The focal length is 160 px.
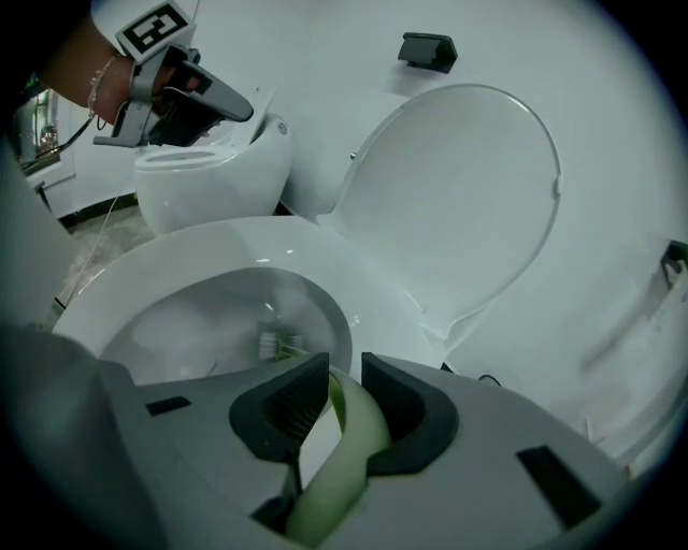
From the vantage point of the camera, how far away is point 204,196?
42.5 cm

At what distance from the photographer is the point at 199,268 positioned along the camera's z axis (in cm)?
16.5

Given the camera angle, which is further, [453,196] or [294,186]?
[294,186]

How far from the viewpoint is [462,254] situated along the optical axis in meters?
0.218

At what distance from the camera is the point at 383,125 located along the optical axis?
24.5 centimetres

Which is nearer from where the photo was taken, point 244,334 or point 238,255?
point 238,255

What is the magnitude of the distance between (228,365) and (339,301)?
0.793ft

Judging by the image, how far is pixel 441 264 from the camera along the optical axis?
0.785ft

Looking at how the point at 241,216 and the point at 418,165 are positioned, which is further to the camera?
the point at 241,216

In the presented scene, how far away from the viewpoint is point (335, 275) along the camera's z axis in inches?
9.81

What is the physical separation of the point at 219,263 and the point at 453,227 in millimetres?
343

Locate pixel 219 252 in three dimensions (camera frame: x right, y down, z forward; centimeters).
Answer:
(-17.0, -2.9, 18.7)

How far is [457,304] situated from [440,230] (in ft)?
0.398

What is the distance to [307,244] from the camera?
0.833 feet

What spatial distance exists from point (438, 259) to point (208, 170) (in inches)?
26.84

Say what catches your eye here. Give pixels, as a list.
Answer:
- toilet brush (350, 431)

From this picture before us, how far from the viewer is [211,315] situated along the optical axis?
0.211 metres

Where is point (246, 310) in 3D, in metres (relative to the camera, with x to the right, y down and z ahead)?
(-0.173, 0.064, 0.255)
